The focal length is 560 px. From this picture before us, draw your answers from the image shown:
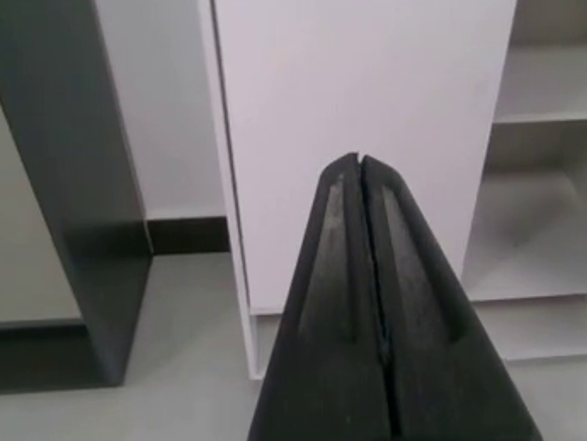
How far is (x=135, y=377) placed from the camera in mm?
787

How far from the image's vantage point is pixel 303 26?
0.47 m

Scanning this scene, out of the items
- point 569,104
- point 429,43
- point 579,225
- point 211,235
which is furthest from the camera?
point 211,235

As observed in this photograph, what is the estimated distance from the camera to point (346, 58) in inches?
19.32

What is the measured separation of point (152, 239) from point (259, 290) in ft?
1.21

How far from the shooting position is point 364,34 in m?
0.48

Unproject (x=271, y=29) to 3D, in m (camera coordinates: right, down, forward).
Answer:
(-0.019, -0.163, 0.471)

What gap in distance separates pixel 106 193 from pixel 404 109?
421 mm

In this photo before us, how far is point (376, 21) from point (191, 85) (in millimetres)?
412

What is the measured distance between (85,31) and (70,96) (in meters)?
0.11

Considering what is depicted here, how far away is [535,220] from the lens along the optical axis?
79.4cm

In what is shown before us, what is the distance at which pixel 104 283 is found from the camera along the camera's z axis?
71.3 cm

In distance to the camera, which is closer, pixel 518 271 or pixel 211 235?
pixel 518 271

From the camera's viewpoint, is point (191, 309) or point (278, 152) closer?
point (278, 152)

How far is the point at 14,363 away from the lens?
727mm

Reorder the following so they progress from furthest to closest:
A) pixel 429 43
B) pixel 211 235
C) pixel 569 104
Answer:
1. pixel 211 235
2. pixel 569 104
3. pixel 429 43

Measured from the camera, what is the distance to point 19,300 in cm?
64.9

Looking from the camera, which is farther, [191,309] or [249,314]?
[191,309]

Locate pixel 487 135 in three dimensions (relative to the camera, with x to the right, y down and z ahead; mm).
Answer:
(194, -85, 547)

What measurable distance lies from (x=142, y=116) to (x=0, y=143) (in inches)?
13.17

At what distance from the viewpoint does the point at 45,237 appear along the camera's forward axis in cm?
59.3

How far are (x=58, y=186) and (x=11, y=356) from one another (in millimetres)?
263

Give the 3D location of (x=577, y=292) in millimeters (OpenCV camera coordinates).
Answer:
(370, 93, 714)
